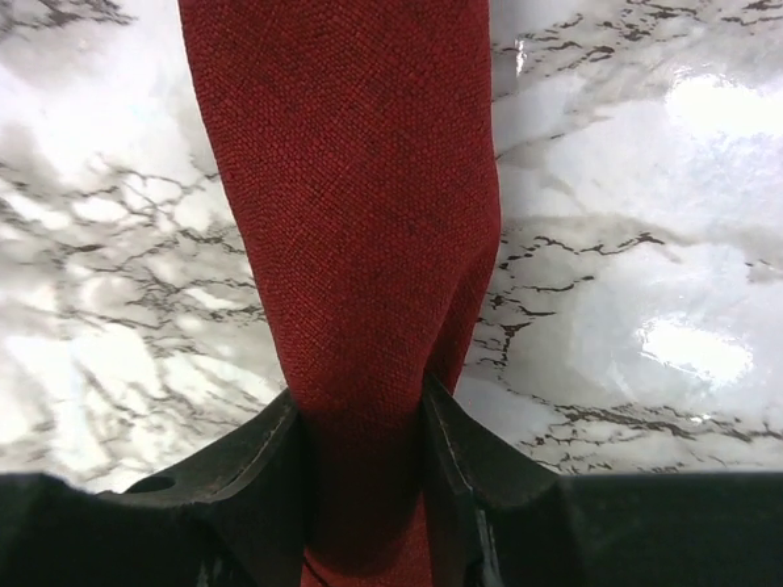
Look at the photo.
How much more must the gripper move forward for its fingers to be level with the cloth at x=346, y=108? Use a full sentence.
Along where the gripper points, the separation between its tips and the cloth at x=346, y=108 is 0.7cm.
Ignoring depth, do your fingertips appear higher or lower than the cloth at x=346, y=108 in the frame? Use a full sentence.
The fingertips are lower in the frame.
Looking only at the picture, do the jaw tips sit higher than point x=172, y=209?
No.
